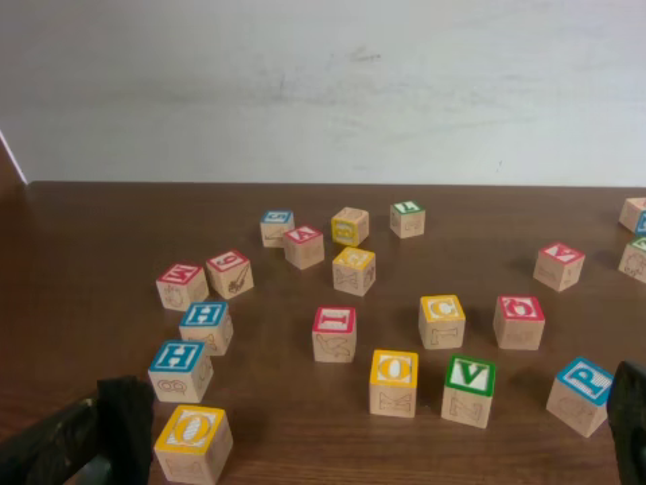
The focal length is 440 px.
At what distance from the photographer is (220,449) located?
259 mm

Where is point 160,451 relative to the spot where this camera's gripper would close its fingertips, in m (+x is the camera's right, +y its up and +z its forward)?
(-0.096, -0.080, 0.151)

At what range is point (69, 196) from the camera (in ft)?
2.127

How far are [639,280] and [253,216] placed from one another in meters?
0.429

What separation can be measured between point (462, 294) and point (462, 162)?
26.4cm

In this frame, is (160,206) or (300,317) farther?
(160,206)

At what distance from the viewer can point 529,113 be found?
0.542m

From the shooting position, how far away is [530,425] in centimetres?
26.8

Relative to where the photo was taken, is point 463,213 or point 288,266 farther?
point 463,213

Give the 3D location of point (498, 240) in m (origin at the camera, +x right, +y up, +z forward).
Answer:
(0.194, 0.002, 0.467)

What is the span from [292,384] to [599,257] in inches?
13.28

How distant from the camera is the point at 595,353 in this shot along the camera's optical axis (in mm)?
314

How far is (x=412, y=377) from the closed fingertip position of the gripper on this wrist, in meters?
0.191

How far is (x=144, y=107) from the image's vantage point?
2.052 feet

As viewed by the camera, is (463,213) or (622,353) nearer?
(622,353)

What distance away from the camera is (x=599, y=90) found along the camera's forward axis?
51.4 cm

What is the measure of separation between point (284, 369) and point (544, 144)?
1.502 feet

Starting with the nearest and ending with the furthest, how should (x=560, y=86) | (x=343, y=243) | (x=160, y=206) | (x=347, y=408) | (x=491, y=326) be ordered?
(x=347, y=408) < (x=491, y=326) < (x=343, y=243) < (x=560, y=86) < (x=160, y=206)

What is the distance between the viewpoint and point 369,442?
10.63 inches

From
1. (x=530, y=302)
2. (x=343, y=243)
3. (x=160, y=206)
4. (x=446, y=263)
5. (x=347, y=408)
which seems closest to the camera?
(x=347, y=408)

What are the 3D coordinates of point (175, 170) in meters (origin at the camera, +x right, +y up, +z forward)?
(-0.215, 0.106, 0.669)

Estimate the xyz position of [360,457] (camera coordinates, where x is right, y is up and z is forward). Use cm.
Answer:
(2.3, -13.0, 26.3)

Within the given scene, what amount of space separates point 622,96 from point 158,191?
63.1 cm

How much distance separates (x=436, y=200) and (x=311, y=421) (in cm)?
36.3

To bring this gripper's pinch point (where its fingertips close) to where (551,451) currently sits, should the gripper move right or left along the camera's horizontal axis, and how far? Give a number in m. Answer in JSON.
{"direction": "right", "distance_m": 0.130}

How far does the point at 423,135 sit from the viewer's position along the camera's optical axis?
581 mm

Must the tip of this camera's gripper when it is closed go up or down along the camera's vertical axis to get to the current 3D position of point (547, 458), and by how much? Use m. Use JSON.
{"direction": "down", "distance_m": 0.096}
